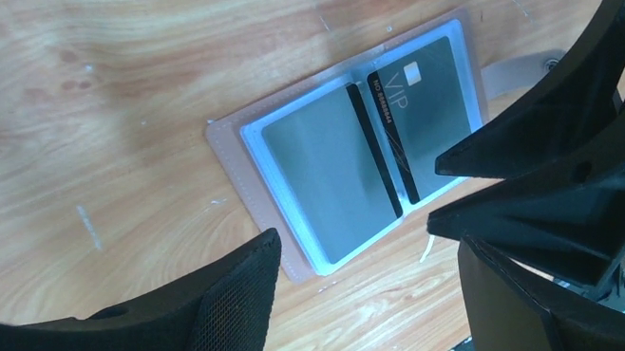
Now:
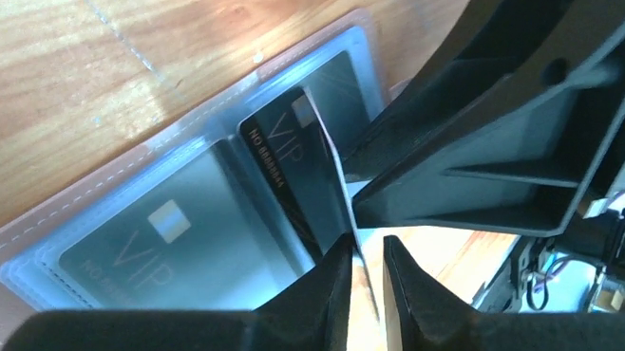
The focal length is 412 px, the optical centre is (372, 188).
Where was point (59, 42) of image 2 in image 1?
[288, 10]
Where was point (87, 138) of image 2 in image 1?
[292, 62]
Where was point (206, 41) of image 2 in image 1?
[359, 15]
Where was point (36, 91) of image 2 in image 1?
[275, 35]
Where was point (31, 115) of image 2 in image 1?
[271, 46]
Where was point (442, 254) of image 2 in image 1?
hidden
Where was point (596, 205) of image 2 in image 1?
moved
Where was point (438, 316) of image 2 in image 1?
on the gripper
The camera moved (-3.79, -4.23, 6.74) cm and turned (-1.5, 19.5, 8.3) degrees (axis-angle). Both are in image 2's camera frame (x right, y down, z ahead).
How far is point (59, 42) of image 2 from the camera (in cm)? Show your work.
Match in image 1: (288, 10)
Lens distortion: small
Corrected for the turn = (288, 10) rotated by (1.5, -19.5, -8.3) degrees = (90, -5)
Disparity in y = -5 − 42 = -47 px
Pixels from centre = -5 − 188 = -193 px
Depth = (focal length × move down − pixels from centre × move ahead) / disparity = (412 × (-4.23) − (-193) × 6.74) / (-47) = (-1742.76 − (-1300.82)) / (-47) = -441.94 / (-47) = 9.4 cm
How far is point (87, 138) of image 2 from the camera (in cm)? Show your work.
Match in image 1: (292, 62)
Lens distortion: small
Corrected for the turn = (292, 62) rotated by (1.5, -19.5, -8.3) degrees = (106, 56)
Disparity in y = 56 − 138 = -82 px
Pixels from centre = 56 − 188 = -132 px
Depth = (focal length × move down − pixels from centre × move ahead) / disparity = (412 × (-4.23) − (-132) × 6.74) / (-82) = (-1742.76 − (-889.68)) / (-82) = -853.08 / (-82) = 10.4 cm
